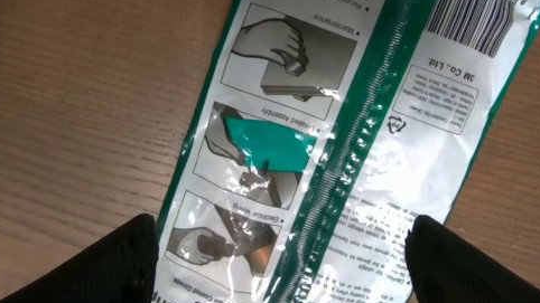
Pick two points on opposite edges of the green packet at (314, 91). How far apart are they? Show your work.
Real size: about 13.1 cm
Edge pixels: (213, 57), (479, 147)
Size in the image = sqrt((479 - 213)^2 + (147 - 57)^2) = 281 px
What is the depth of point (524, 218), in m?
0.190
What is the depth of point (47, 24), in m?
0.175
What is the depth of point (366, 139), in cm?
16.8
